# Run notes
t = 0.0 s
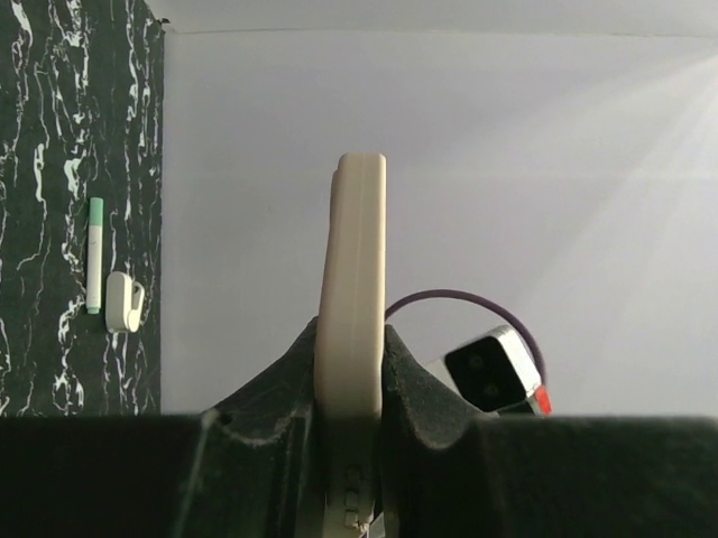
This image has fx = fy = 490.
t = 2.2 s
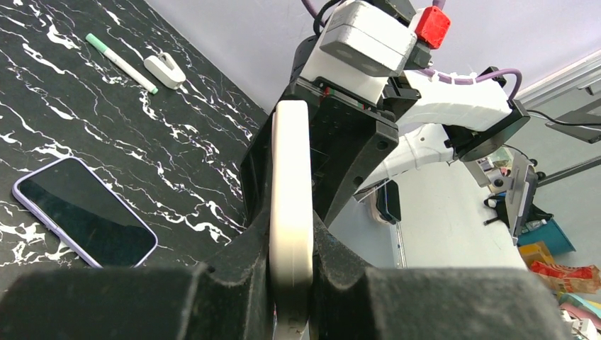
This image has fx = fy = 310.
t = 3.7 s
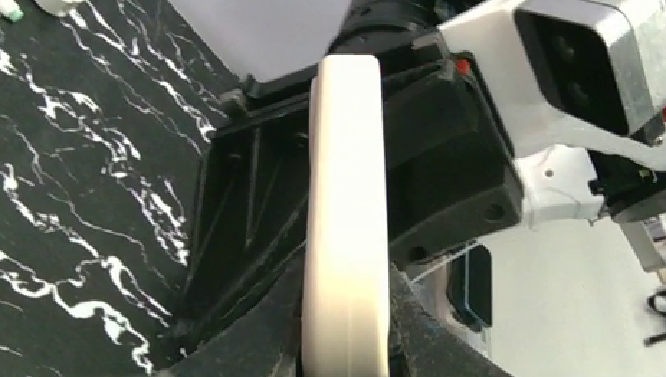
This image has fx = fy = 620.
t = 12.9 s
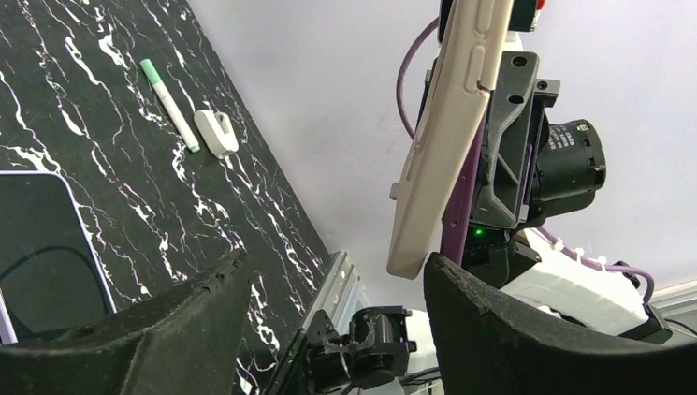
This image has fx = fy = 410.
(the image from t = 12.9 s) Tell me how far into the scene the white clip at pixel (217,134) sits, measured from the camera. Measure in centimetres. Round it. The range from the camera to the white clip at pixel (217,134) is 54cm.
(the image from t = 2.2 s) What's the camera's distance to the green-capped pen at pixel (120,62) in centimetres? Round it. The camera sees the green-capped pen at pixel (120,62) at a depth of 48cm.
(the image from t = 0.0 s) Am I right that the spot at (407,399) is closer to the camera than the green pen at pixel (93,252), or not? yes
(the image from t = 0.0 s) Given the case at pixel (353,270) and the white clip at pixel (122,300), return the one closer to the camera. Looking at the case at pixel (353,270) and the white clip at pixel (122,300), the camera sits closer to the case.
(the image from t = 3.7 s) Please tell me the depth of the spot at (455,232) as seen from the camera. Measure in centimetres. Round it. From the lens, the spot at (455,232) is about 23cm away.
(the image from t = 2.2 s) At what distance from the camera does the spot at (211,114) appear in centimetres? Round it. The depth of the spot at (211,114) is 61cm.
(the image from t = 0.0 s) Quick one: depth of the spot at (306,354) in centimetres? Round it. The spot at (306,354) is at a depth of 11cm.
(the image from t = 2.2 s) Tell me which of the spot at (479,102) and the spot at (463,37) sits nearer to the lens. Comparing the spot at (479,102) and the spot at (463,37), the smaller distance from the camera belongs to the spot at (479,102).
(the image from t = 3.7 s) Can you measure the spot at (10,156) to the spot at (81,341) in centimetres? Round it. The distance from the spot at (10,156) to the spot at (81,341) is 14cm.
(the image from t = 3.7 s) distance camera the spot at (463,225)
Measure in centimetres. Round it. The depth at the spot at (463,225) is 22cm.
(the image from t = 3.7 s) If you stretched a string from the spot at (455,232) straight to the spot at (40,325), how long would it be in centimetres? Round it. A string stretched from the spot at (455,232) to the spot at (40,325) would measure 32cm.
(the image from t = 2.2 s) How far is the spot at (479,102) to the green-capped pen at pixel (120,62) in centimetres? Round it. The estimated distance from the green-capped pen at pixel (120,62) to the spot at (479,102) is 53cm.
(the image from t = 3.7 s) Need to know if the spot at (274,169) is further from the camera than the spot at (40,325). no
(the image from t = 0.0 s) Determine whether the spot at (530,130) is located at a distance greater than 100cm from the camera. no
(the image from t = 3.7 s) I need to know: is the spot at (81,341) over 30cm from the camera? yes
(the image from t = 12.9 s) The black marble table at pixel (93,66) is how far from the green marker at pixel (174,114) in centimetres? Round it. The 3D distance between the green marker at pixel (174,114) and the black marble table at pixel (93,66) comes to 10cm.
